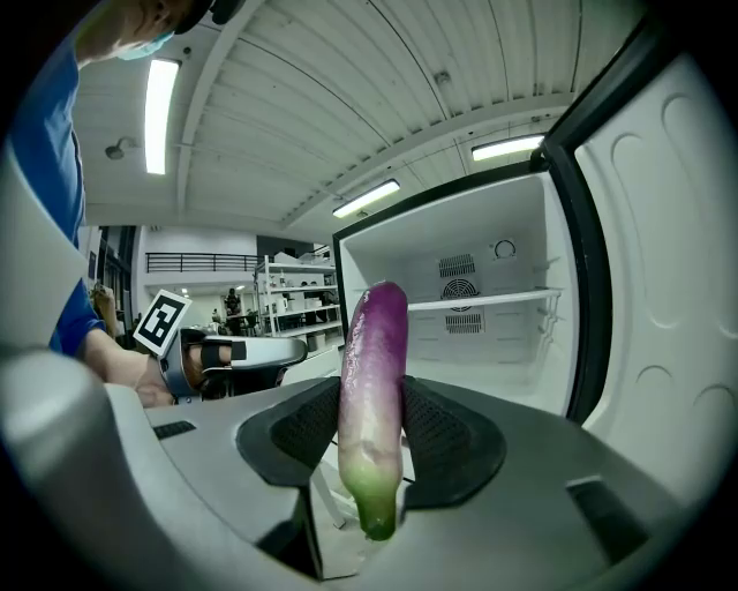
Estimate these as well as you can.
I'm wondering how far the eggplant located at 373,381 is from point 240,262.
5.362 meters
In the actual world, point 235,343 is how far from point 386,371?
0.151 meters
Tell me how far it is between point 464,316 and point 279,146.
2.386 meters
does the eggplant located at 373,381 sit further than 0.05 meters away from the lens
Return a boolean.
true
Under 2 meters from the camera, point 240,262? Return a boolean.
false
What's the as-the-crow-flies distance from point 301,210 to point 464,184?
3.279 meters
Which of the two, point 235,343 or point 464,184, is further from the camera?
point 464,184
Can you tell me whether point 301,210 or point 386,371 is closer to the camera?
point 386,371
